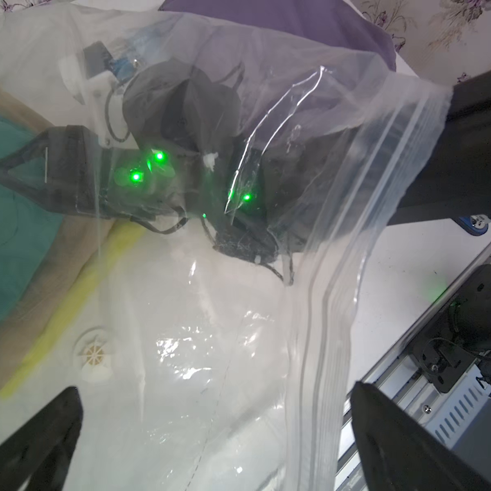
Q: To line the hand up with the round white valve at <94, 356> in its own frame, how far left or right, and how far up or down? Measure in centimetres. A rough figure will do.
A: Left 15 cm, down 17 cm.
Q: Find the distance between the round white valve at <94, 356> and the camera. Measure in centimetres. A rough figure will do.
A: 33 cm.
